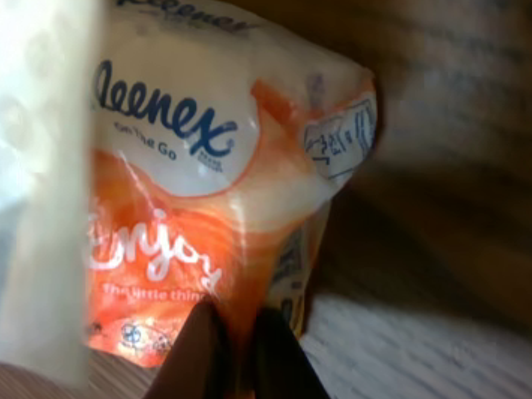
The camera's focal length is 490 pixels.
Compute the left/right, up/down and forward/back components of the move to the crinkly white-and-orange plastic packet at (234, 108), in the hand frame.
Travel 2 millimeters to the left, 46 millimeters up and 2 millimeters back.
